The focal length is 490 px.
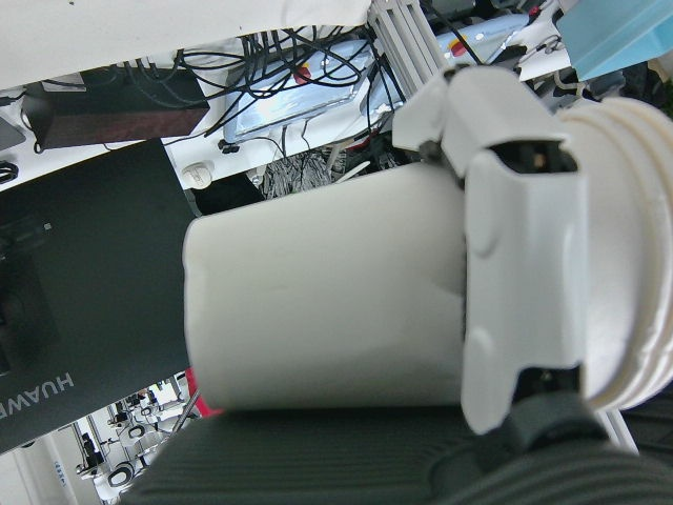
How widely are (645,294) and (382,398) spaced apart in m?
0.058

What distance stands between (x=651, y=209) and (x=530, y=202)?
0.110 ft

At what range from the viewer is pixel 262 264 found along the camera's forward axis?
114mm

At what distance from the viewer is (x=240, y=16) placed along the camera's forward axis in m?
0.539

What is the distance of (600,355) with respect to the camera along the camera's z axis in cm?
9.5

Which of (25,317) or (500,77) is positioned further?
(25,317)

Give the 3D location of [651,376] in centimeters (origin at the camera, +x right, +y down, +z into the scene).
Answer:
(6.4, 2.4, 9.9)

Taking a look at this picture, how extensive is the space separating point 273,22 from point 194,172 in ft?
1.838

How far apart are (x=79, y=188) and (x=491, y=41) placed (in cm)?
74.1

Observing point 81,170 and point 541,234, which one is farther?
point 81,170

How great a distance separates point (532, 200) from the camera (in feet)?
0.248

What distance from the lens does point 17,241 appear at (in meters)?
0.625

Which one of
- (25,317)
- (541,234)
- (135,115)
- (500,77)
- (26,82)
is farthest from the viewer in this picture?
(135,115)

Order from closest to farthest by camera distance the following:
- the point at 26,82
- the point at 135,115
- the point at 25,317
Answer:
the point at 26,82, the point at 25,317, the point at 135,115

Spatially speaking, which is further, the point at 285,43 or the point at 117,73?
the point at 285,43

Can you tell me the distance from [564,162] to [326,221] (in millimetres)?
53

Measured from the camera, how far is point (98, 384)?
0.602 meters

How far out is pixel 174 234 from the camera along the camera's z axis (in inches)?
25.78

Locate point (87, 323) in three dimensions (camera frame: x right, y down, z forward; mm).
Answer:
(-315, 85, 614)

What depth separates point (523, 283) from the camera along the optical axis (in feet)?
0.260

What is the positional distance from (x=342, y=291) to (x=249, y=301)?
0.86 inches

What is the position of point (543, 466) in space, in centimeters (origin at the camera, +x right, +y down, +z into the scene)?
(3.0, 3.1, 7.2)

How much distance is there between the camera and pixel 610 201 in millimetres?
94
